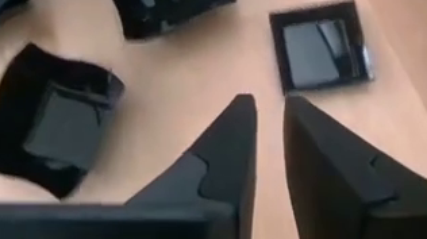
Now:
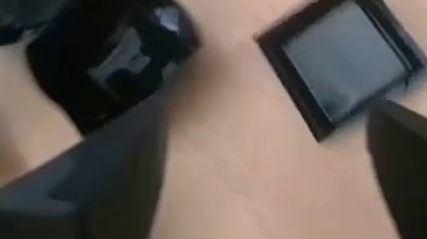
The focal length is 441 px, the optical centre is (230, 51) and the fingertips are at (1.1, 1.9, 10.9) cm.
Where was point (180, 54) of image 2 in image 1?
[220, 0]
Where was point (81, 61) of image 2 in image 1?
out of view
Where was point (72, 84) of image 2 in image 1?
out of view
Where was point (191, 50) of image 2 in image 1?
[225, 2]
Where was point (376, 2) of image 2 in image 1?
[356, 26]
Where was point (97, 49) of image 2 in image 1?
out of view
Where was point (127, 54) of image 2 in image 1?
out of view
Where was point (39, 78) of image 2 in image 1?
out of view
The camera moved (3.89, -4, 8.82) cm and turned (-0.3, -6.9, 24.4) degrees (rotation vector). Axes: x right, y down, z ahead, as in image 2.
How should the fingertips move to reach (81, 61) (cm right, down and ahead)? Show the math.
Match in image 1: out of view, so can't triangulate
Depth ≈ 25.8 cm
Right of the camera = (x - centre x) · depth / focal length = (81 - 230) · 25.8 / 441 = -8.7 cm
Down from the camera = (y - centre y) · depth / focal length = (61 - 51) · 25.8 / 441 = 0.6 cm
Offset = (right, down, depth) - fingertips = (-8.7, 0.6, 25.8) - (1.1, 1.9, 10.9) = (-9.8, -1.3, 14.9) cm
Would closing now pinch that exact spot? no
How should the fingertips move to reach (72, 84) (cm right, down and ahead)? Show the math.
Match in image 1: out of view, so can't triangulate
Depth ≈ 25.4 cm
Right of the camera = (x - centre x) · depth / focal length = (72 - 230) · 25.4 / 441 = -9.1 cm
Down from the camera = (y - centre y) · depth / focal length = (84 - 51) · 25.4 / 441 = 1.9 cm
Offset = (right, down, depth) - fingertips = (-9.1, 1.9, 25.4) - (1.1, 1.9, 10.9) = (-10.2, 0.0, 14.5) cm
Would closing now pinch that exact spot? no
